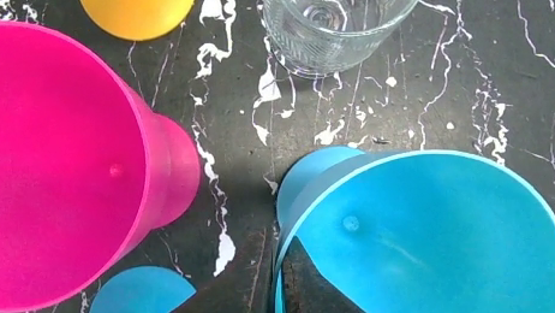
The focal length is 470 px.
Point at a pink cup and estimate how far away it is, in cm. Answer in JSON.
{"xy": [45, 170], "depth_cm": 20.6}
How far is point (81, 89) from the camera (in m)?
0.18
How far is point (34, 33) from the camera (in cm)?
13.4
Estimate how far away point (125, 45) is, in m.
0.29
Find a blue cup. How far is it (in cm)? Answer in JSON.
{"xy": [429, 237], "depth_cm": 17.5}
